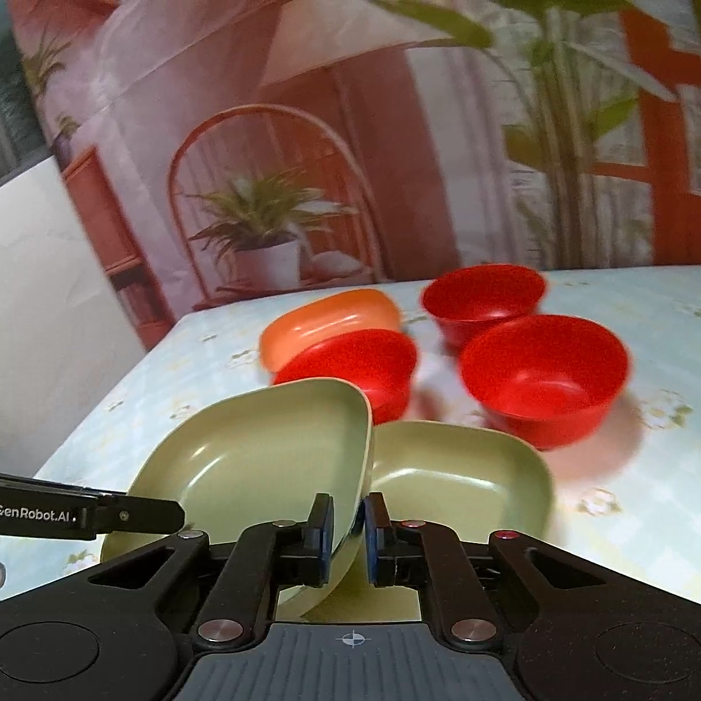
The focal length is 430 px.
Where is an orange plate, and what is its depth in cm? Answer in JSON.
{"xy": [312, 323], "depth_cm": 49.0}
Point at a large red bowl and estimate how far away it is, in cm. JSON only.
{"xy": [546, 378], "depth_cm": 30.5}
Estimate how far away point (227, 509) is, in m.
0.195
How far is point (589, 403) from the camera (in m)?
0.272
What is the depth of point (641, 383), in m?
0.278
